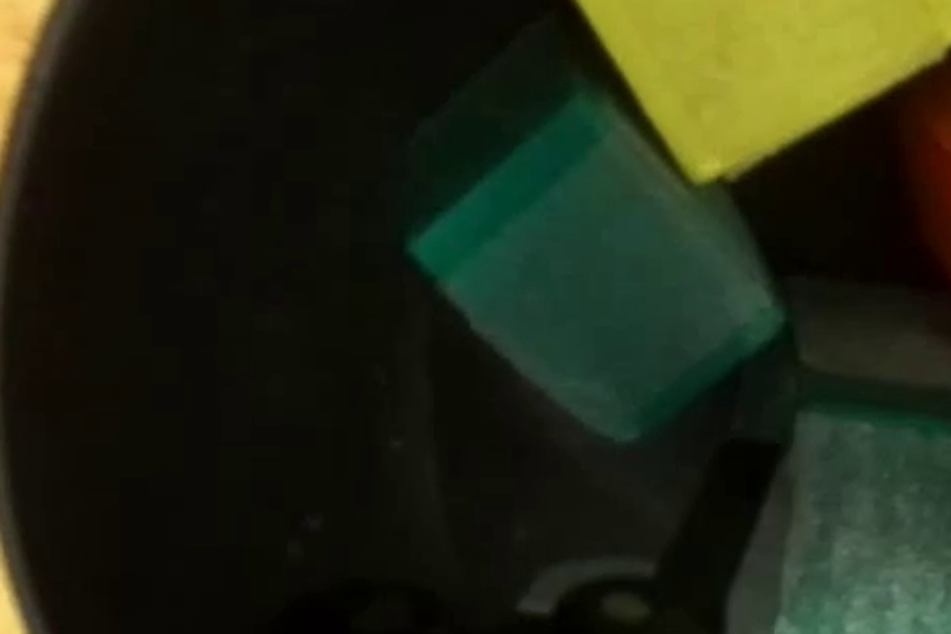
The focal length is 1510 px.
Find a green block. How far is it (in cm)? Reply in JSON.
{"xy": [586, 255], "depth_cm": 15.0}
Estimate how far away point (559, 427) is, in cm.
19.5
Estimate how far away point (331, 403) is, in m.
0.18
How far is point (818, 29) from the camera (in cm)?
14.6
